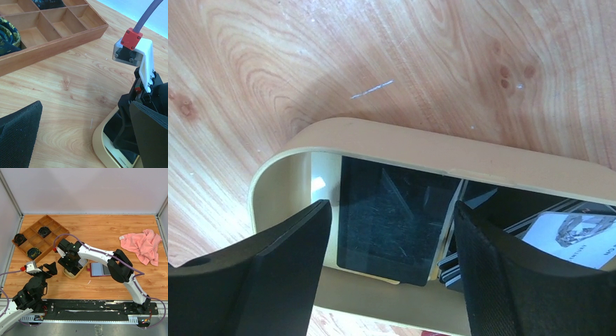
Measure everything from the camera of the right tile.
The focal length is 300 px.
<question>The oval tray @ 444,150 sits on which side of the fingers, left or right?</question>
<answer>right</answer>
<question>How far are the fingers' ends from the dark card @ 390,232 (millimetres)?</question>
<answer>15 mm</answer>
